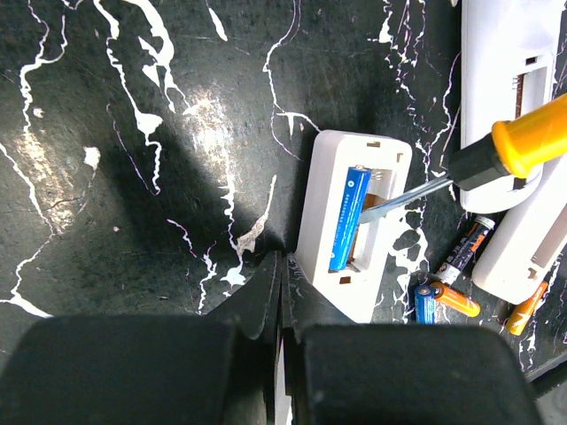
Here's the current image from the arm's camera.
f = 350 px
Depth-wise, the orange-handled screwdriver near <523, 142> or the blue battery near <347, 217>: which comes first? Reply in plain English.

Of the orange-handled screwdriver near <523, 142> and the blue battery near <347, 217>, the shallower in depth is the orange-handled screwdriver.

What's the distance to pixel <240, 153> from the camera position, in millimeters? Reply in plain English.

Pixel <240, 153> sits 130 mm from the camera.

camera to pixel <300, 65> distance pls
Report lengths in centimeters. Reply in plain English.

In this image, the depth of pixel <300, 65> is roughly 12.8 cm.

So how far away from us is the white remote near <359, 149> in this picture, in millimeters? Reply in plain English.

The estimated depth of the white remote near <359, 149> from the camera is 124 mm.

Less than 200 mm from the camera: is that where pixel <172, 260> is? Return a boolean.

True

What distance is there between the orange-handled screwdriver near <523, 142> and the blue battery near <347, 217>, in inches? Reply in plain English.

Measured in 3D, the distance from the orange-handled screwdriver near <523, 142> to the blue battery near <347, 217> is 2.4 in.

